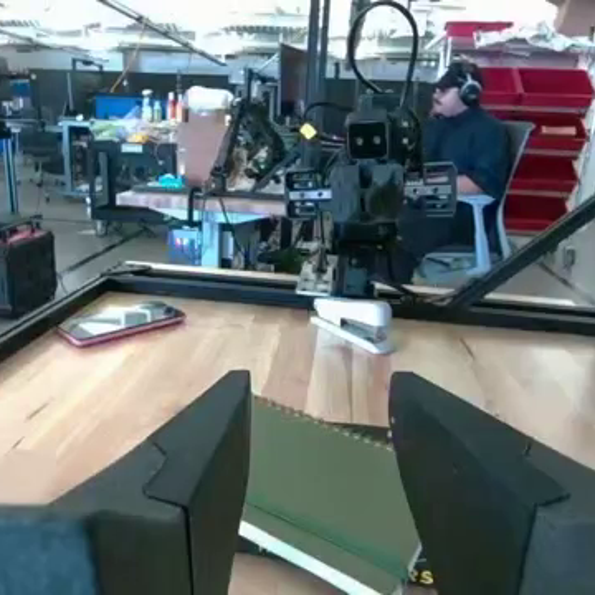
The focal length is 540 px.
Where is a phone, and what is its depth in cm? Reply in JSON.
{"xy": [111, 323], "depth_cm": 67.5}
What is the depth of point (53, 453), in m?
0.41
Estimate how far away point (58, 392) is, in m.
0.51
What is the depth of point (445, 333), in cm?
71.5
